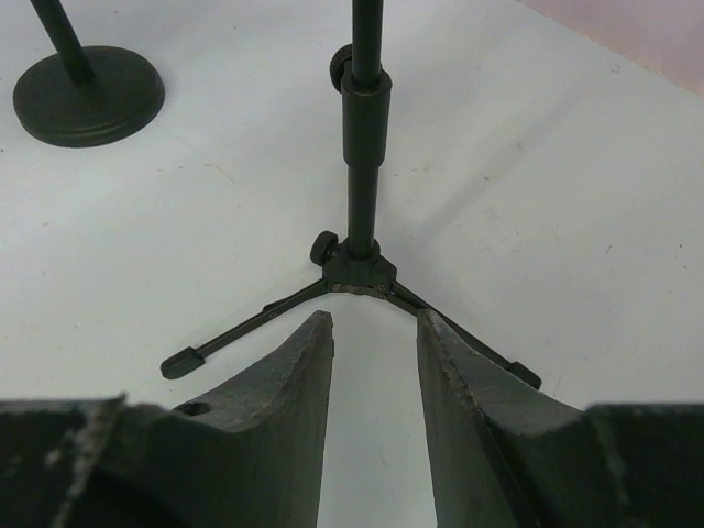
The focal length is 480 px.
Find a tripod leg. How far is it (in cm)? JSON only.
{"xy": [185, 362], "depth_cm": 26.8}
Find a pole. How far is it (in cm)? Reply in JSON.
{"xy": [62, 32], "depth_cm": 33.2}
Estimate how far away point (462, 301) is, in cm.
31.1
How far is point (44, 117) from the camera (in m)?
0.353
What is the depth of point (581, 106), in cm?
43.3
